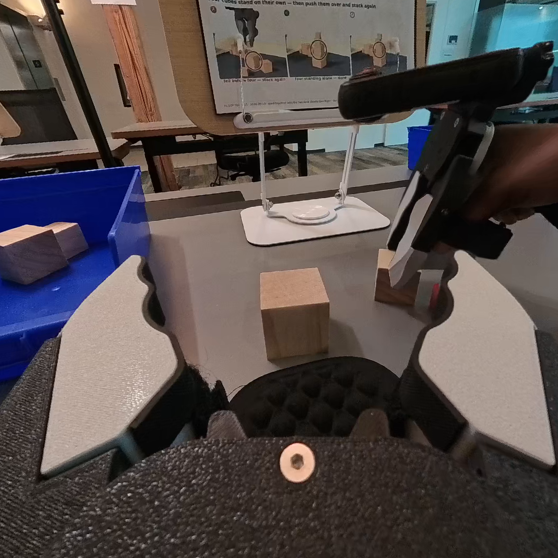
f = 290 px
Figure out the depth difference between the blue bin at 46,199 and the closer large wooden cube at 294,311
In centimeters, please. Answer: Approx. 20.2 cm
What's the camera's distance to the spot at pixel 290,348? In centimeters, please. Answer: Approx. 23.1 cm
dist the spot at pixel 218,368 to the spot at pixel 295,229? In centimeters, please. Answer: Approx. 26.5 cm
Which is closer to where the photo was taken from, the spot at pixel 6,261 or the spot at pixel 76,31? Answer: The spot at pixel 6,261
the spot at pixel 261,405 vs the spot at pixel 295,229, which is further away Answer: The spot at pixel 295,229
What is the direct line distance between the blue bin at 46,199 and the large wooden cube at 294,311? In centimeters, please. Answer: Approx. 40.8 cm
